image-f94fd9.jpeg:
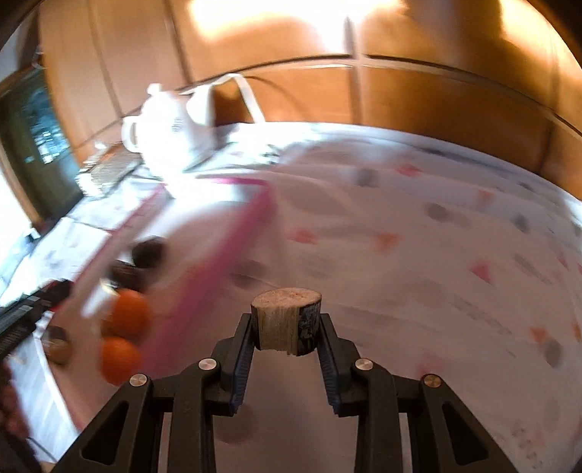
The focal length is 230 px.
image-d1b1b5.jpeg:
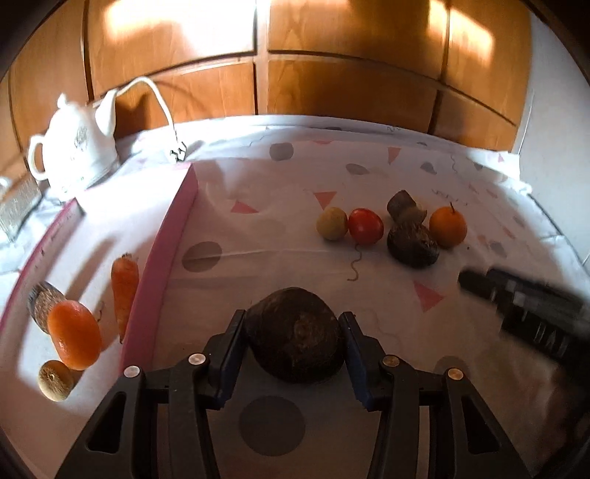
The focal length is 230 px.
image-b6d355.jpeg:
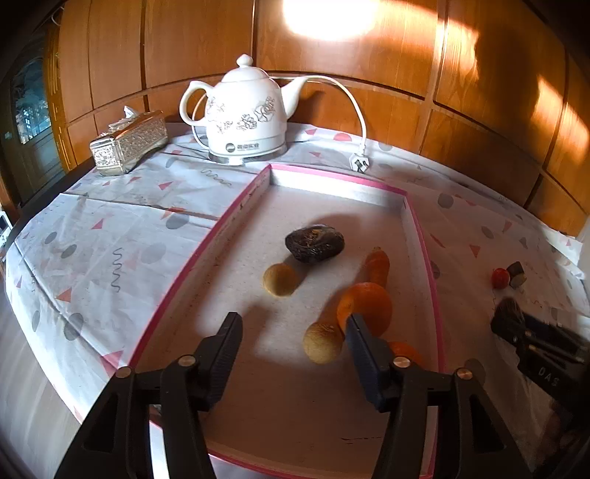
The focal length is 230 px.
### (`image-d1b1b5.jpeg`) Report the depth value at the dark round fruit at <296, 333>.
9.1cm

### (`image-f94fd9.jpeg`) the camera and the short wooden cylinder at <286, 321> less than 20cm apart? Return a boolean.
true

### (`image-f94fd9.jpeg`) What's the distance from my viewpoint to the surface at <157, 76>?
43.5cm

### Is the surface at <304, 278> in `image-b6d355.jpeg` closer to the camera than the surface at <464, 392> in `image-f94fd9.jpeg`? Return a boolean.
false

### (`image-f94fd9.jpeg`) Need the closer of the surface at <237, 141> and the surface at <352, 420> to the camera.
the surface at <352, 420>

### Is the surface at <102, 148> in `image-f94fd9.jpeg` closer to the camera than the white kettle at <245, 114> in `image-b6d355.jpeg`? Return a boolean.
false

